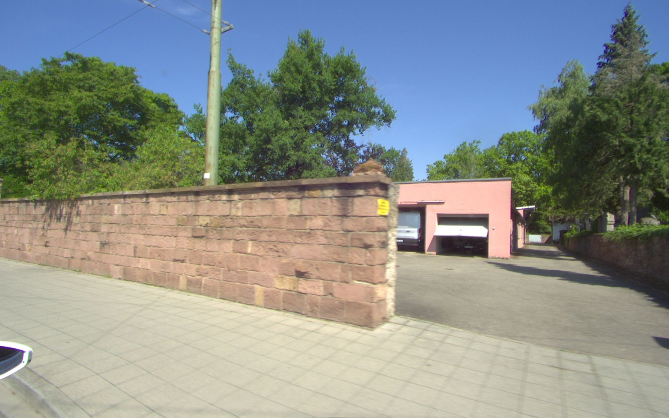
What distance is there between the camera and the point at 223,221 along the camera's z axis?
238 inches

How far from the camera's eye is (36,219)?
10.6 metres

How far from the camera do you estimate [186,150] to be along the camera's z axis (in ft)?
33.5

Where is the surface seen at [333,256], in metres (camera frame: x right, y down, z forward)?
(-0.01, 0.56, 4.82)

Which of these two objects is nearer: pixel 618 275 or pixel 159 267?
pixel 159 267

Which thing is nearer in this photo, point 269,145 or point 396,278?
point 396,278

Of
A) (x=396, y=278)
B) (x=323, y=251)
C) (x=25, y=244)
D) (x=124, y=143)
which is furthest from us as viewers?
(x=124, y=143)

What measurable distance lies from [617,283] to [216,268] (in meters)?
11.6

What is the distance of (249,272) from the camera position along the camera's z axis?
566 cm

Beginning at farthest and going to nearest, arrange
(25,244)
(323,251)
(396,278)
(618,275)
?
(618,275)
(25,244)
(396,278)
(323,251)

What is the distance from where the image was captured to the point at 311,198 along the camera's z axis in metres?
5.04

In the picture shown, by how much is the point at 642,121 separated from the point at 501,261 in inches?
338

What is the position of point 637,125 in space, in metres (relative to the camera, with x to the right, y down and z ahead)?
(13.84, -3.97, 15.62)

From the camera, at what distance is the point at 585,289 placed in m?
8.81

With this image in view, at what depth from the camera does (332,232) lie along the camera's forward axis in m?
4.87

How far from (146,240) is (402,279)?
21.4 feet

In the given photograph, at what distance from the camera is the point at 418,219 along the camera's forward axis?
70.4 ft

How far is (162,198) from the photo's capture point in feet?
23.1

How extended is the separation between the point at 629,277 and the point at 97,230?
16.1 meters

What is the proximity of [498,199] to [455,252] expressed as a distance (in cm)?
474

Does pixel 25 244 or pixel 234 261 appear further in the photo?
pixel 25 244

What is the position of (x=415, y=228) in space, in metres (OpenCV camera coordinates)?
(4.94, 0.76, 20.87)

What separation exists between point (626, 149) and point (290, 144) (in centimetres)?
1914
